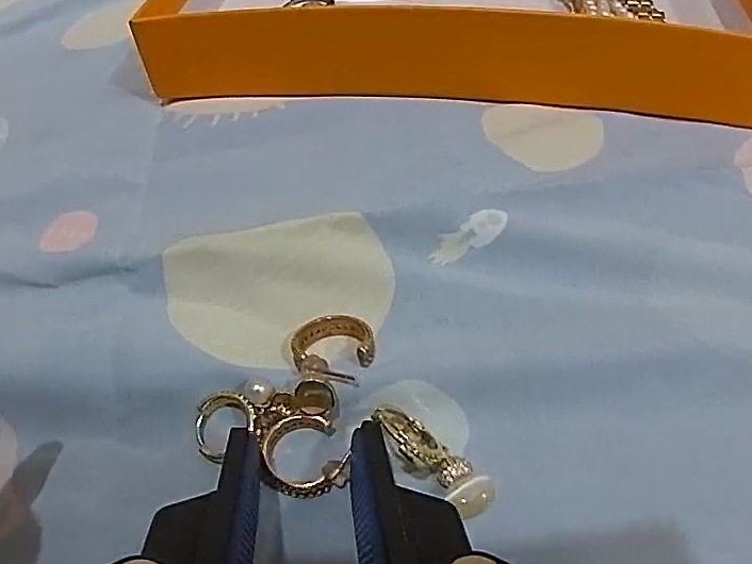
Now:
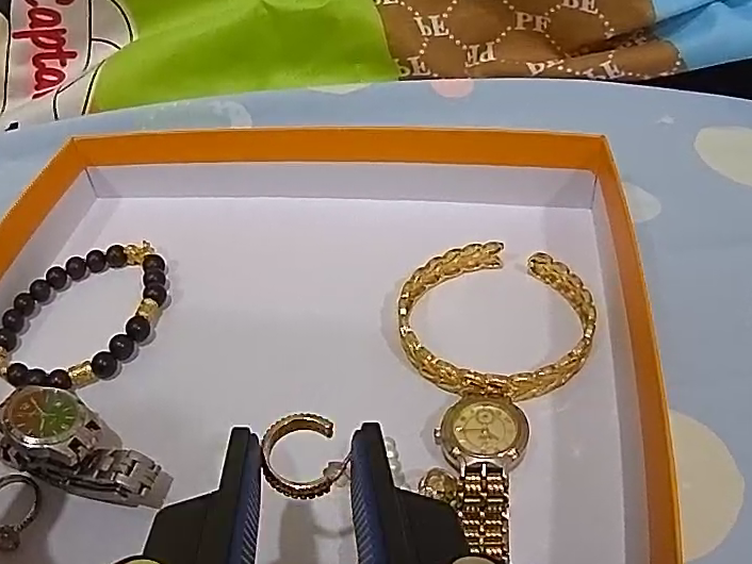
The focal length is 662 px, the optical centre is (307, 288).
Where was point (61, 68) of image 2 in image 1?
out of view
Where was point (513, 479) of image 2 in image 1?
out of view
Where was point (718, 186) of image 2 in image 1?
out of view
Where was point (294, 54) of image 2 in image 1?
out of view
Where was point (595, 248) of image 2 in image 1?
out of view
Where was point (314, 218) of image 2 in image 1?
out of view
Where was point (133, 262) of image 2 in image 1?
out of view
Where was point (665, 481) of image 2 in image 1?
out of view
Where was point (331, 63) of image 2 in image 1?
out of view
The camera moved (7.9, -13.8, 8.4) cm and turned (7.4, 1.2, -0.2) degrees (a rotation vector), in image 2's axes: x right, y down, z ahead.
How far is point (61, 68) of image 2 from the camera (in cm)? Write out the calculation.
In image 1: out of view, so can't triangulate
Estimated depth: about 33.3 cm
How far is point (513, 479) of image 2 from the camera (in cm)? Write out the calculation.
In image 1: out of view, so can't triangulate
Estimated depth: about 15.4 cm
